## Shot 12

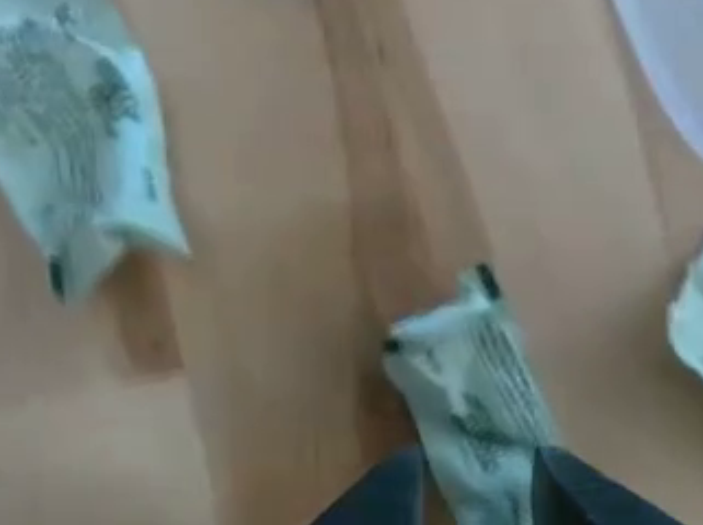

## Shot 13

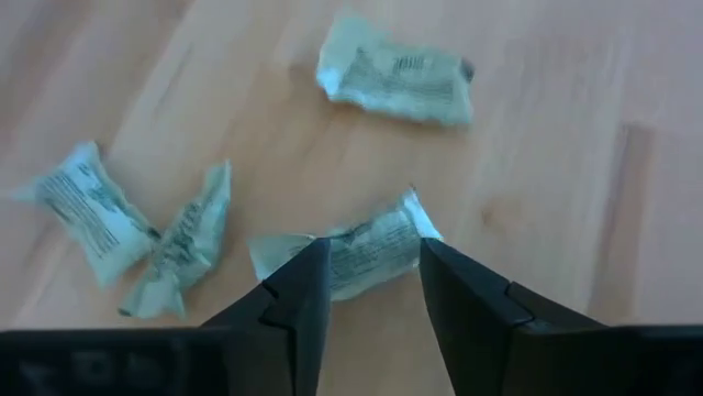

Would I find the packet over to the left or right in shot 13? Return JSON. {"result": "left"}
